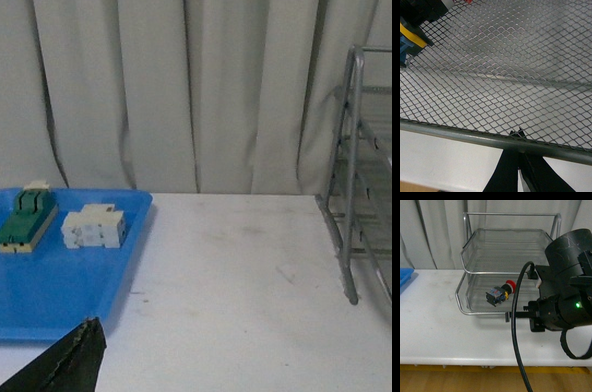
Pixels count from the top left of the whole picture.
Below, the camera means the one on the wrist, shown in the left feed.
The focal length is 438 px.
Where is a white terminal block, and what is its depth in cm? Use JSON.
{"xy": [93, 227], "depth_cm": 59.3}
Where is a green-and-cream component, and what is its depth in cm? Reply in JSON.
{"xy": [28, 224], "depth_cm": 60.3}
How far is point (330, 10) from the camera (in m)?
0.58
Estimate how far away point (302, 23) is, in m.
0.59
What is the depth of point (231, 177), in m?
0.74
